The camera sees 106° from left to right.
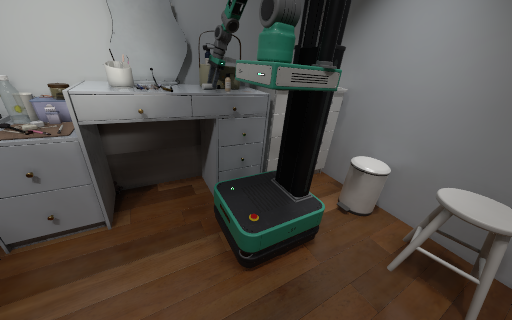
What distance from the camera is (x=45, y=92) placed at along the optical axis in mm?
1024

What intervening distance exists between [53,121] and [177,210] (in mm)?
785

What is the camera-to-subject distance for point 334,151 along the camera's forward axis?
180.4 cm

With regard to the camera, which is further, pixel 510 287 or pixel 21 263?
pixel 510 287

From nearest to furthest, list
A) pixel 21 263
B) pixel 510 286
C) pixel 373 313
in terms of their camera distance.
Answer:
pixel 373 313 < pixel 21 263 < pixel 510 286

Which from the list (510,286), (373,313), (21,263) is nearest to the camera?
(373,313)

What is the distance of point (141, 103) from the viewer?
0.923 metres

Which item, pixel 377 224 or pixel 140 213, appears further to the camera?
pixel 377 224

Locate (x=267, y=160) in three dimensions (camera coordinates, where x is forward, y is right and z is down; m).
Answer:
(1.494, 0.089, 0.004)

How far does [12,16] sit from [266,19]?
116.0cm

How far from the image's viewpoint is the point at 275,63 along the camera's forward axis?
1.931 feet

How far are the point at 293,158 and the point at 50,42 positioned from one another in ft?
4.426

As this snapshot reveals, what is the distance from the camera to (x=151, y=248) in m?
1.016

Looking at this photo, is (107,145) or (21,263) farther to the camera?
(107,145)

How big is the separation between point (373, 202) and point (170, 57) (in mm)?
1642

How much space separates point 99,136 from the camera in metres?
1.188

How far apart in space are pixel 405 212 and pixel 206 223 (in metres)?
1.367

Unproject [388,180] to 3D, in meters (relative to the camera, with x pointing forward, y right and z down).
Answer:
(1.427, 0.977, 0.151)

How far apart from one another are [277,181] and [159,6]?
119.1 cm

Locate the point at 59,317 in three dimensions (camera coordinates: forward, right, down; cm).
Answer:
(72.5, -73.6, 59.0)

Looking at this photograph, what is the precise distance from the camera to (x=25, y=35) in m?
0.914

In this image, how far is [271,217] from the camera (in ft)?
3.082

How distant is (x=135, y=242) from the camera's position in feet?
3.414
